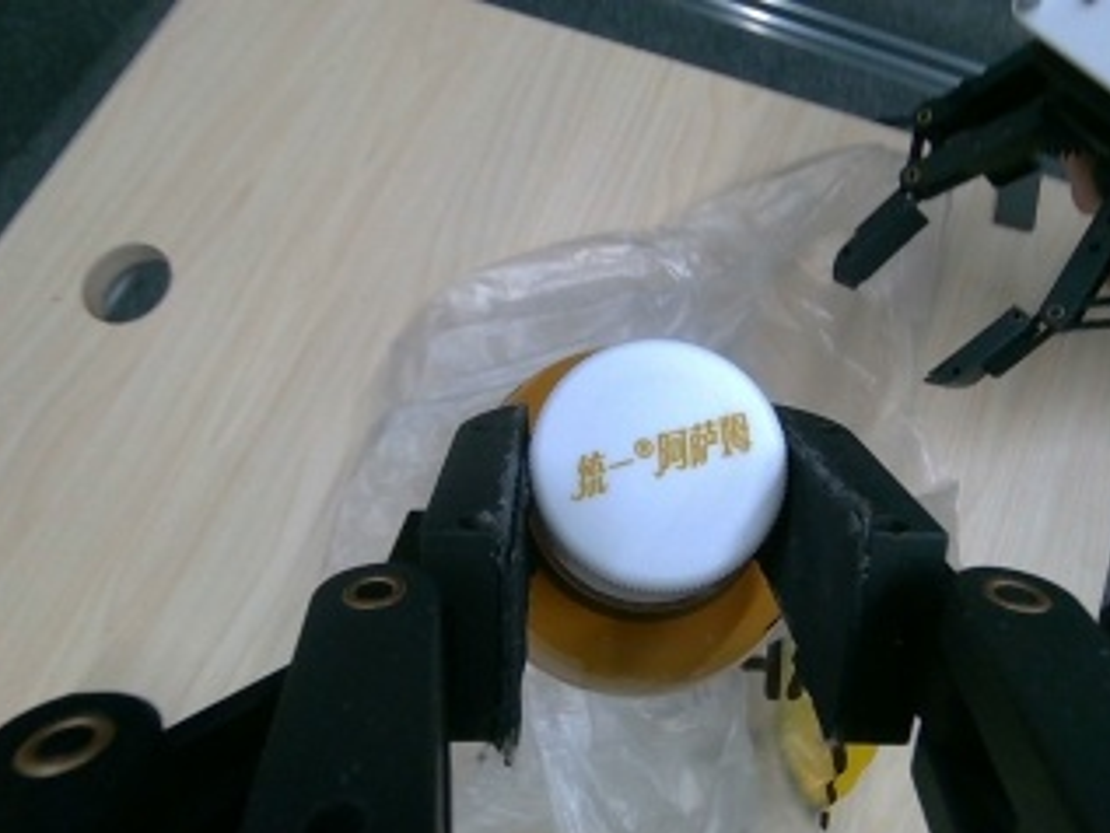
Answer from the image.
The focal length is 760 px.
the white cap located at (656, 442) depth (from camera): 92 millimetres
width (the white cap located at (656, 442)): 31 millimetres
